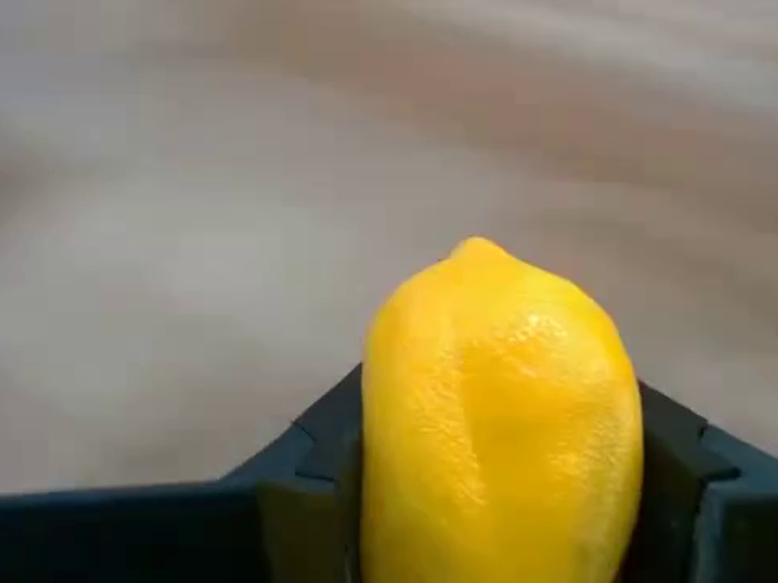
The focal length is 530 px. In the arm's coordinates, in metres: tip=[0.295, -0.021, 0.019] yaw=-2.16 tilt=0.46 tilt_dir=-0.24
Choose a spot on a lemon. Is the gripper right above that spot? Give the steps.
Lemon: pixel (504, 412)
Going straight down, the gripper lands at: (498, 381)
Gap right in the image ≈ 0.004 m
Gap up in the image ≈ -0.001 m
Image right, in the arm's axes = (cos(yaw), sin(yaw)) = (cos(-2.16), sin(-2.16)) = (-0.556, -0.831)
Image up, in the arm's axes = (-sin(yaw), cos(yaw)) = (0.831, -0.556)
Move = gap right × image right + gap up × image up = 0.004 × (-0.556, -0.831) + (-0.001) × (0.831, -0.556) = (-0.003, -0.003) m
Goal = tip + move = (0.295, -0.021) + (-0.003, -0.003) = (0.292, -0.024) m
Length of the move = √((-0.003)² + (-0.003)²) = 0.004 m
Lined up (within 0.02 m)? 0.004 < 0.02, so yes
